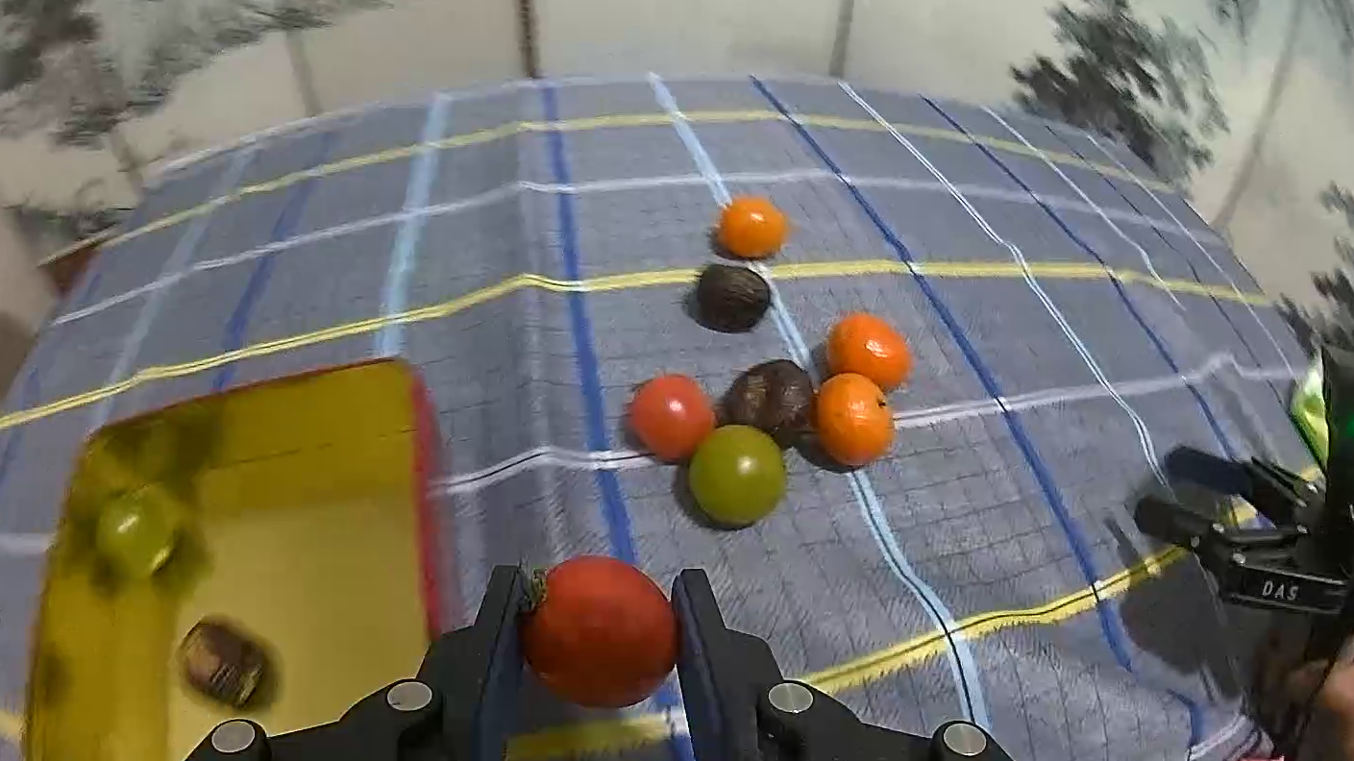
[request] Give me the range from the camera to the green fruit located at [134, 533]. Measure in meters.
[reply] 0.194 meters
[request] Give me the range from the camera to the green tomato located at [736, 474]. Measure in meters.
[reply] 0.204 meters
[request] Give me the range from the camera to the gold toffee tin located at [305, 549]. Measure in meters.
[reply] 0.222 meters
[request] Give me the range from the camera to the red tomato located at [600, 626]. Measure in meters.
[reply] 0.101 meters
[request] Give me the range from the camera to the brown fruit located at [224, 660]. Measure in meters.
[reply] 0.173 meters
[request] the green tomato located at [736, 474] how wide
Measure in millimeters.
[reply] 37 millimeters
